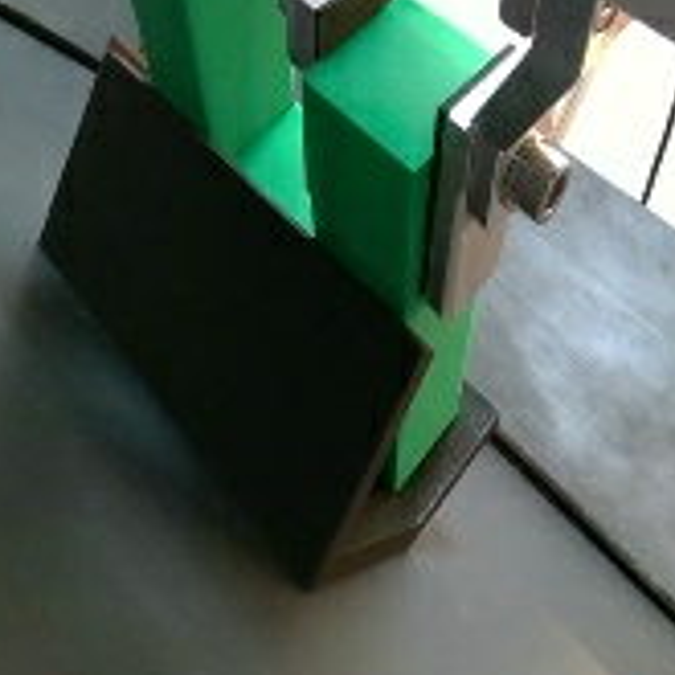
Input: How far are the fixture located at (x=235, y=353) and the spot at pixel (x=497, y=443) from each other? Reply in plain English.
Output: approx 23.9 cm
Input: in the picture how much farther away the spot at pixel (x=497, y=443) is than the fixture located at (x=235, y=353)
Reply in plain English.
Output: I'd say 20.5 cm.
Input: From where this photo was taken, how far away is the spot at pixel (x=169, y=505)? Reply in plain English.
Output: Roughly 13.6 cm from the viewpoint.
